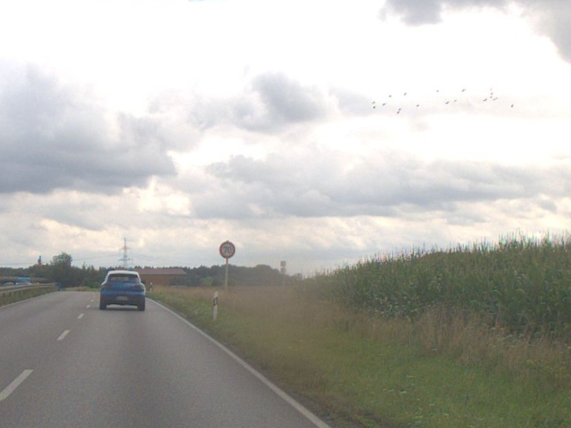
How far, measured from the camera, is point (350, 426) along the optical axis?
11744 millimetres

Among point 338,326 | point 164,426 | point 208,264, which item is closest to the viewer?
point 164,426

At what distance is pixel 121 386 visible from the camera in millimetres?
14739

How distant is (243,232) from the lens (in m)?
41.5

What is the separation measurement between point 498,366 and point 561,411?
14.3 feet

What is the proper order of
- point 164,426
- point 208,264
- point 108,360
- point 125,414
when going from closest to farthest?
1. point 164,426
2. point 125,414
3. point 108,360
4. point 208,264

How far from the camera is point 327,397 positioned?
560 inches

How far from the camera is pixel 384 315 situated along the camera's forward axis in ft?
86.1

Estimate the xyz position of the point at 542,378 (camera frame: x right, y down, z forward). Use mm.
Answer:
(3553, 2189, 15686)

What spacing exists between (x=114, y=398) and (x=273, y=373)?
4799 millimetres

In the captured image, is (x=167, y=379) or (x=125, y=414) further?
(x=167, y=379)

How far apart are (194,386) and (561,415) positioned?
5035mm

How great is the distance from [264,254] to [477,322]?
22039 millimetres

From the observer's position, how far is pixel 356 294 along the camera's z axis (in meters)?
34.1

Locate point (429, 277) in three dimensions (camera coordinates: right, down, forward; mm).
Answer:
(3330, 1418, 26190)

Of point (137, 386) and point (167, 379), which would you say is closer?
point (137, 386)

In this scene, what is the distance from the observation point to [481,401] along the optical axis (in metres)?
13.2

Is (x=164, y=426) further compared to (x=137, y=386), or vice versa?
(x=137, y=386)

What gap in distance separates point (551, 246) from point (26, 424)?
16571 mm

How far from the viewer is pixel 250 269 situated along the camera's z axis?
136ft

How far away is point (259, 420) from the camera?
38.3 ft

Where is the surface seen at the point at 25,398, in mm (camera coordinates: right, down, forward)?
(-3159, 2143, 13120)

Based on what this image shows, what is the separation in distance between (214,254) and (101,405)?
95.1ft
